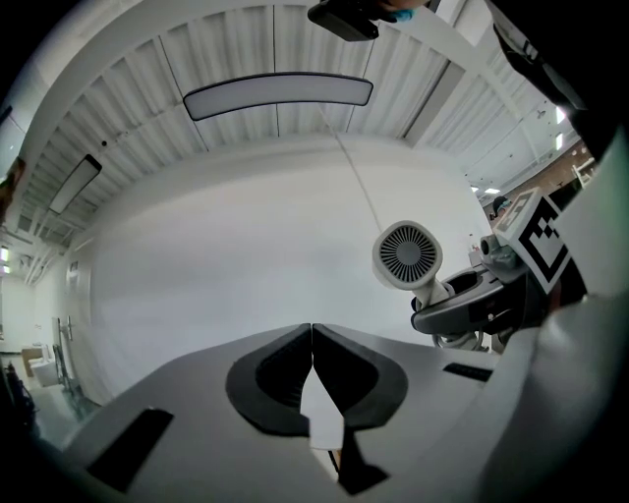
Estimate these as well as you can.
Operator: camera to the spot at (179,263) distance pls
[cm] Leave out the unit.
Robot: 76.2
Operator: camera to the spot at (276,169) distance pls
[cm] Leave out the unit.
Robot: 100.4
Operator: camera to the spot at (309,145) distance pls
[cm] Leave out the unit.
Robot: 110.5
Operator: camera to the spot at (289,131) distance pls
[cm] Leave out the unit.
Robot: 111.4
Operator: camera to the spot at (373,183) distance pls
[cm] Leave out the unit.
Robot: 103.6
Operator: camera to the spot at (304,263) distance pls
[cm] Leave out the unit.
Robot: 82.6
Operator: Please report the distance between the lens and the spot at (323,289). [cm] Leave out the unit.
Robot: 79.4
